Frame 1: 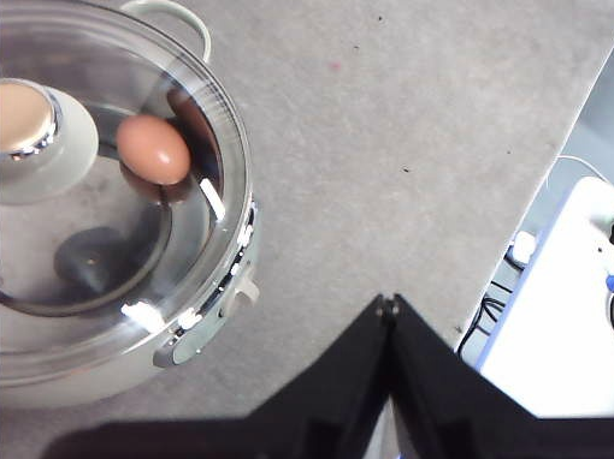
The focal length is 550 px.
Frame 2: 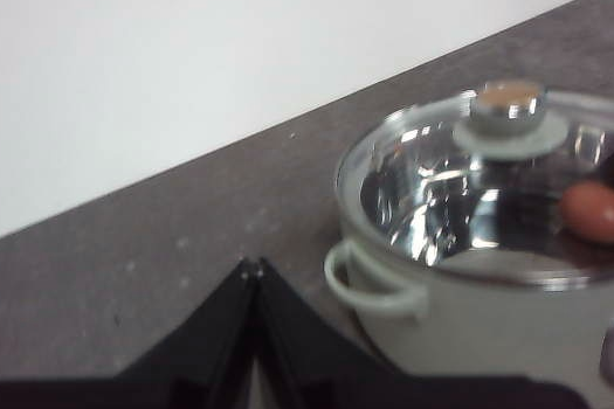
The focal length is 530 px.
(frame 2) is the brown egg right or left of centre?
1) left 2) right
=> 2) right
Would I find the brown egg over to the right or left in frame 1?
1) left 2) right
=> 1) left
